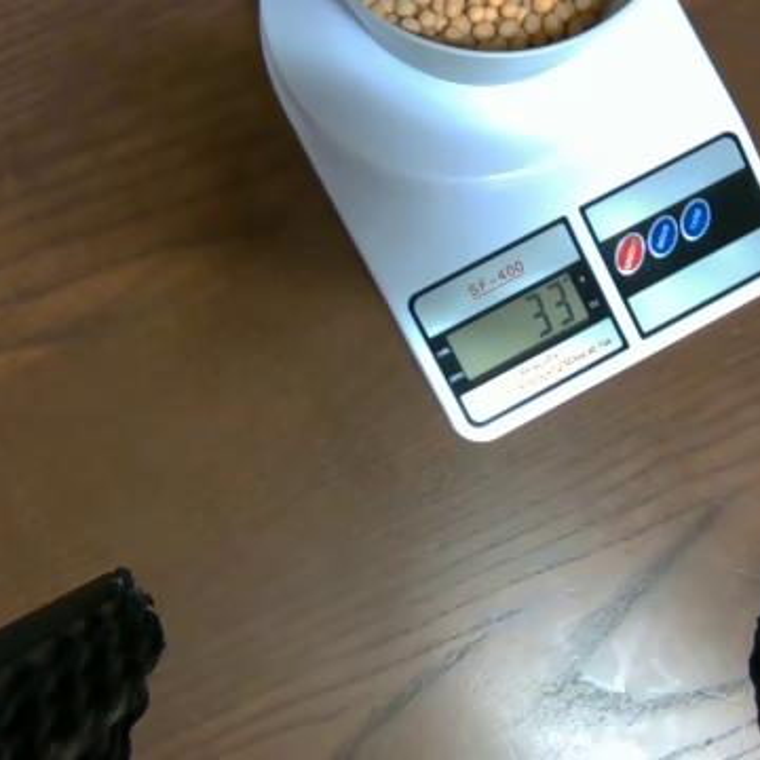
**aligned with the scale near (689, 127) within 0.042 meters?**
No.

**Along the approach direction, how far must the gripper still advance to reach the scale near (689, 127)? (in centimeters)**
20.4 centimeters.

